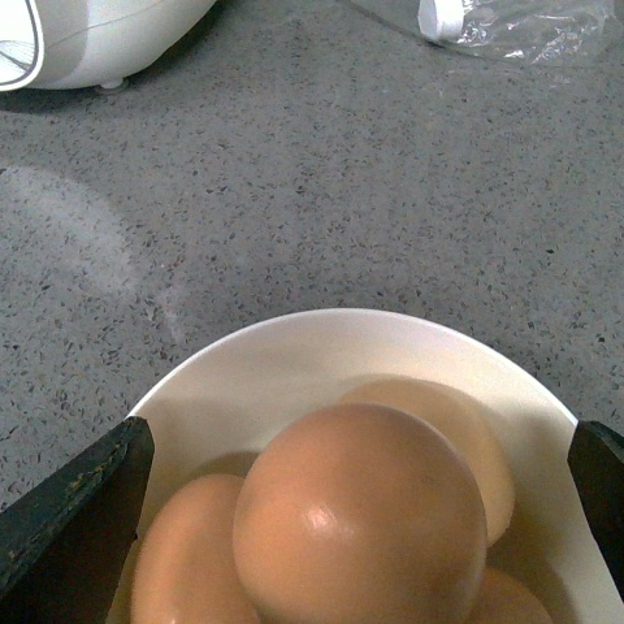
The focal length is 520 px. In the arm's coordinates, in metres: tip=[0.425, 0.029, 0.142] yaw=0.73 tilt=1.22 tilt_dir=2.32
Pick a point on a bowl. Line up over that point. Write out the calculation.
Bowl: at (213, 412)
Spot straight below the gripper: (349, 434)
Gap right in the image ≈ -0.033 m
Gap up in the image ≈ 0.019 m
Image right, in the arm's axes = (cos(yaw), sin(yaw)) = (cos(0.73), sin(0.73)) = (0.745, 0.667)
Image up, in the arm's axes = (-sin(yaw), cos(yaw)) = (-0.667, 0.745)
Move = gap right × image right + gap up × image up = -0.033 × (0.745, 0.667) + 0.019 × (-0.667, 0.745) = (-0.037, -0.008) m
Target = tip + move = (0.425, 0.029) + (-0.037, -0.008) = (0.388, 0.021) m
Length of the move = √((-0.037)² + (-0.008)²) = 0.038 m
Lined up to begin with (within 0.02 m)? 0.038 ≥ 0.02, so no
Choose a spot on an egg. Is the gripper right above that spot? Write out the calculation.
Egg: at (358, 525)
Spot straight below the gripper: (349, 434)
Gap right in the image ≈ 0.001 m
Gap up in the image ≈ -0.022 m
Image right, in the arm's axes = (cos(yaw), sin(yaw)) = (cos(0.73), sin(0.73)) = (0.745, 0.667)
Image up, in the arm's axes = (-sin(yaw), cos(yaw)) = (-0.667, 0.745)
Move = gap right × image right + gap up × image up = 0.001 × (0.745, 0.667) + (-0.022) × (-0.667, 0.745) = (0.015, -0.016) m
Target = tip + move = (0.425, 0.029) + (0.015, -0.016) = (0.440, 0.013) m
Length of the move = √(0.015² + (-0.016)²) = 0.022 m
Lined up (within 0.02 m)? 0.022 ≥ 0.02, so no
